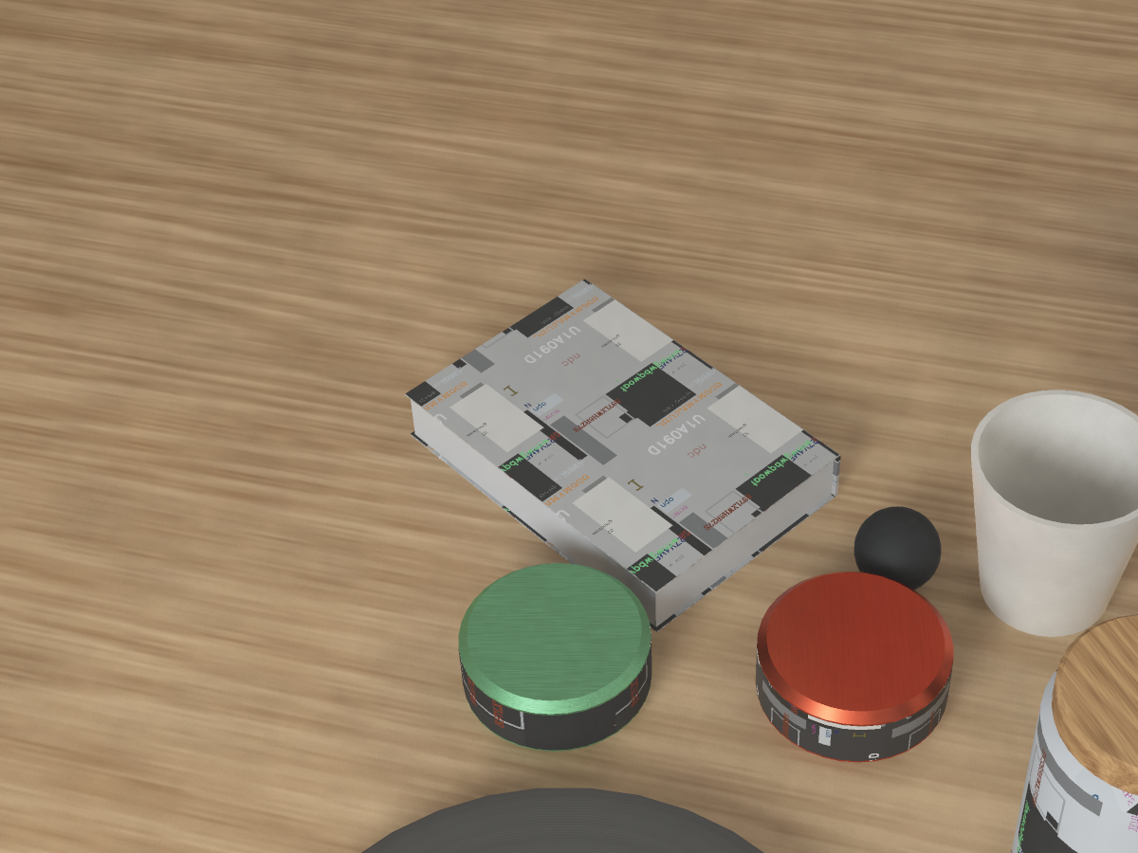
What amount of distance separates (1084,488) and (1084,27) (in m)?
0.427

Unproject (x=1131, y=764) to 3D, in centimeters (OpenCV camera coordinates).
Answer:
(19.5, 11.7, 72.1)

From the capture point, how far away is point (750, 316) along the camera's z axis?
3.620ft

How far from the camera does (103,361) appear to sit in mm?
1099

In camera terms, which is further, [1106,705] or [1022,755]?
[1022,755]

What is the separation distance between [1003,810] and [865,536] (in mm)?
140

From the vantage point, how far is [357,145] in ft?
4.004

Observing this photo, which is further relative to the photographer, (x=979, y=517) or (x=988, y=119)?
(x=988, y=119)

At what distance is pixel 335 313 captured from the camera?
3.668 feet

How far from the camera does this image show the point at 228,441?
3.456 ft

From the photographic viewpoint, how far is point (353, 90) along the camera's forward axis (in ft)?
4.129

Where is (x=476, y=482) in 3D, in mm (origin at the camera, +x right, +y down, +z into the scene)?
(-45, 28, 1024)

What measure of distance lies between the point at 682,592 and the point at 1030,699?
162 millimetres

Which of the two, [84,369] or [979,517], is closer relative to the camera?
[979,517]

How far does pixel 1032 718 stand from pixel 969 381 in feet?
0.697

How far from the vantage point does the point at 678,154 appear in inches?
47.32

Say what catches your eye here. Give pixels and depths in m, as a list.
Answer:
- can (853, 666): 0.893 m
- ball (898, 546): 0.939 m

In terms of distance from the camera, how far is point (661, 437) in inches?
39.46
